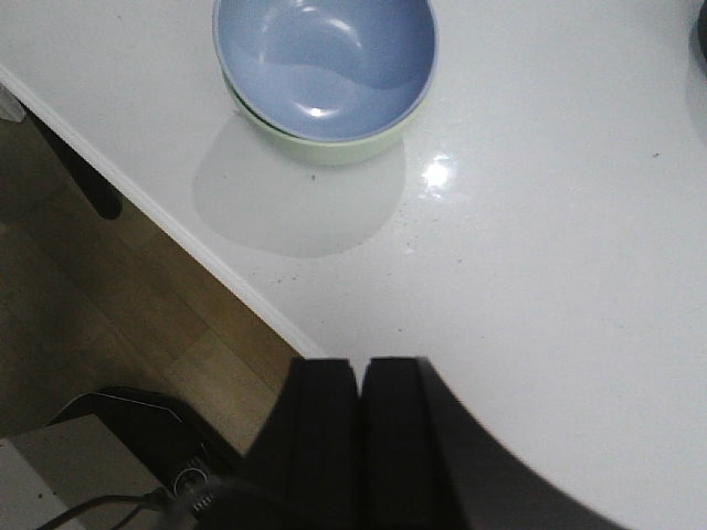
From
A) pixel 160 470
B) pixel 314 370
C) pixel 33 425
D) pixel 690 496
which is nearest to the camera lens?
pixel 314 370

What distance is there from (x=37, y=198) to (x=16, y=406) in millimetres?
465

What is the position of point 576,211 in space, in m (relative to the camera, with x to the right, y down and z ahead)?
(0.153, -0.028, 0.370)

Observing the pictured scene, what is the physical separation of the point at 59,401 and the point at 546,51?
1.06 meters

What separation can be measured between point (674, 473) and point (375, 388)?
0.29 metres

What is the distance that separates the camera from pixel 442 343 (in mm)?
330

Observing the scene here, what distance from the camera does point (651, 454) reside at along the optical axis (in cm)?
30.9

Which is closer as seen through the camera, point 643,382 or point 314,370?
point 314,370

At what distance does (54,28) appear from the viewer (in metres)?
0.42

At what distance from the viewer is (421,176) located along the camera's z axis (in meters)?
0.38

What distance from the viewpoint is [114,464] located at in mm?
773

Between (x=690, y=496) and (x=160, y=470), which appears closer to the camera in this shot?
(x=690, y=496)

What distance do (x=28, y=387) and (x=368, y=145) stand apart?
3.429ft

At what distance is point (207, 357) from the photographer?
1.11m

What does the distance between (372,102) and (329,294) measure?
0.14 meters

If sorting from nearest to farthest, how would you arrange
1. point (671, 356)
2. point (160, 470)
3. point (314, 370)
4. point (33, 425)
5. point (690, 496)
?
1. point (314, 370)
2. point (690, 496)
3. point (671, 356)
4. point (160, 470)
5. point (33, 425)

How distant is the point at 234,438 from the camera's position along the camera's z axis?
1051mm

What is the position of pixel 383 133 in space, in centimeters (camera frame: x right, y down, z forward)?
(2.0, -7.0, 32.0)

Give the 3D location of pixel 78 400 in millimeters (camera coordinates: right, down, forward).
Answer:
(-473, 258, 957)

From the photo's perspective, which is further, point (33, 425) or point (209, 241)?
point (33, 425)

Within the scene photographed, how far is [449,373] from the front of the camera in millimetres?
323

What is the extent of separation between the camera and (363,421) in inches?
3.74

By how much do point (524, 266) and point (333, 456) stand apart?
0.30 meters
